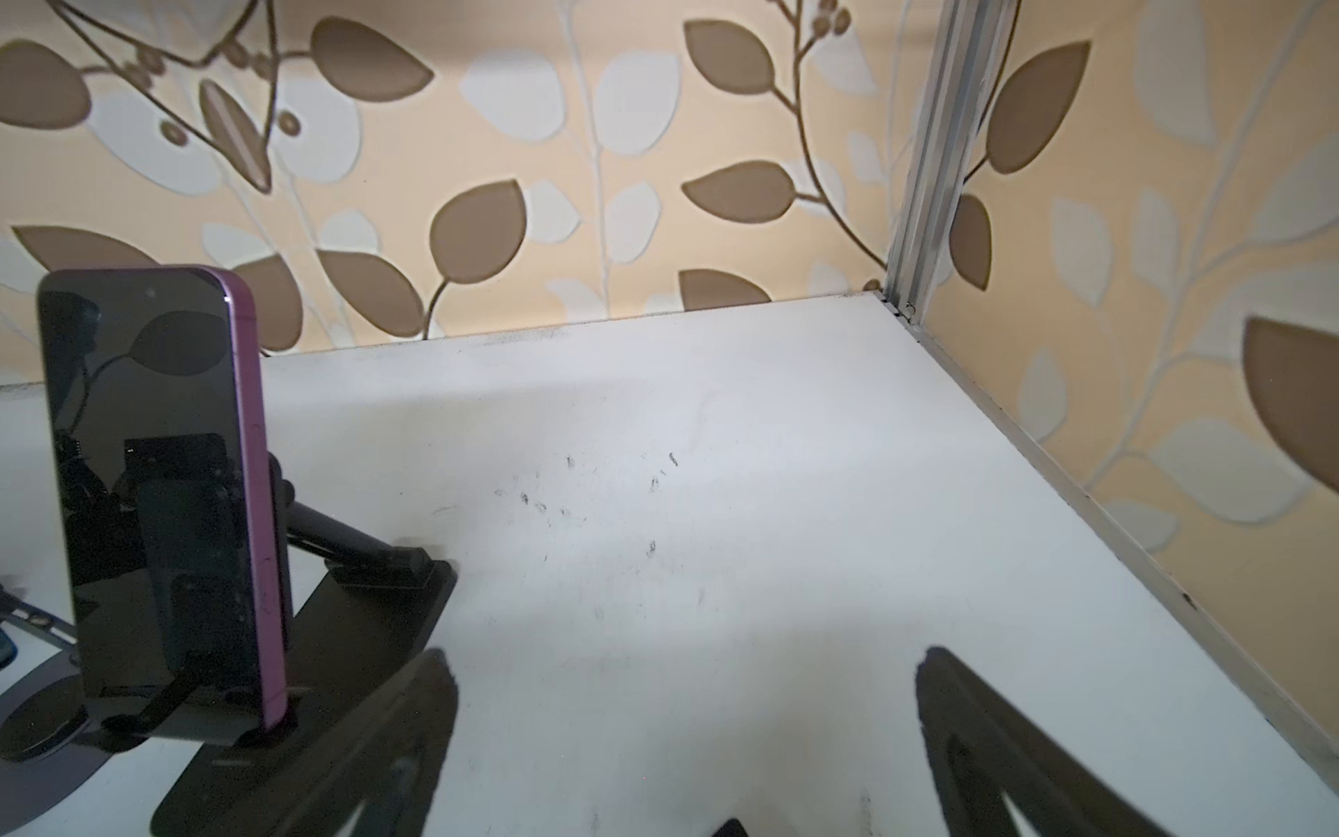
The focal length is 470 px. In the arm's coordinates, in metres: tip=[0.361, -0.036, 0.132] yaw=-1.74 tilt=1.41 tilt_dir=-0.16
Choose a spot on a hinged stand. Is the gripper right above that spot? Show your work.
Hinged stand: at (363, 609)
Where the gripper would land: below the image
Gap right in the image ≈ -0.168 m
Gap up in the image ≈ 0.090 m
Image right, in the arm's axes = (cos(yaw), sin(yaw)) = (cos(-1.74), sin(-1.74)) = (-0.168, -0.986)
Image up, in the arm's axes = (-sin(yaw), cos(yaw)) = (0.986, -0.168)
Move = gap right * image right + gap up * image up = -0.168 * (-0.168, -0.986) + 0.090 * (0.986, -0.168) = (0.117, 0.151) m
New position = tip + move = (0.361, -0.036) + (0.117, 0.151) = (0.478, 0.115) m
Distance to move = sqrt(0.117^2 + 0.151^2) = 0.191 m
Lined up (within 0.02 m)? 0.191 >= 0.02, so no
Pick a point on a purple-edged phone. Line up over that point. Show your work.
Purple-edged phone: at (152, 471)
Where the gripper would land: below the image
Gap right in the image ≈ -0.169 m
Gap up in the image ≈ 0.064 m
Image right, in the arm's axes = (cos(yaw), sin(yaw)) = (cos(-1.74), sin(-1.74)) = (-0.168, -0.986)
Image up, in the arm's axes = (-sin(yaw), cos(yaw)) = (0.986, -0.168)
Move = gap right * image right + gap up * image up = -0.169 * (-0.168, -0.986) + 0.064 * (0.986, -0.168) = (0.091, 0.156) m
New position = tip + move = (0.361, -0.036) + (0.091, 0.156) = (0.452, 0.120) m
Distance to move = sqrt(0.091^2 + 0.156^2) = 0.181 m
Lined up before moving (within 0.02 m)? 0.181 >= 0.02, so no
